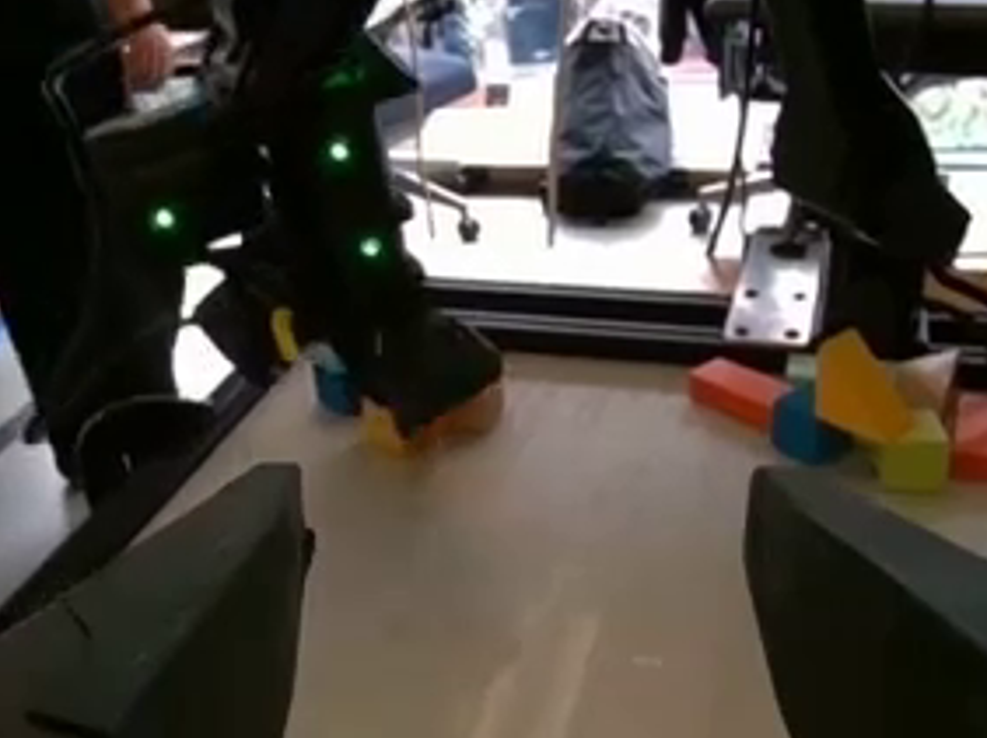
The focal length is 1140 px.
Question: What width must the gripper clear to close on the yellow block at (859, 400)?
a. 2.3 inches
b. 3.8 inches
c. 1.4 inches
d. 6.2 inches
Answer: a

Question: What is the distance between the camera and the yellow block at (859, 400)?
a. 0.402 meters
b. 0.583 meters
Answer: b

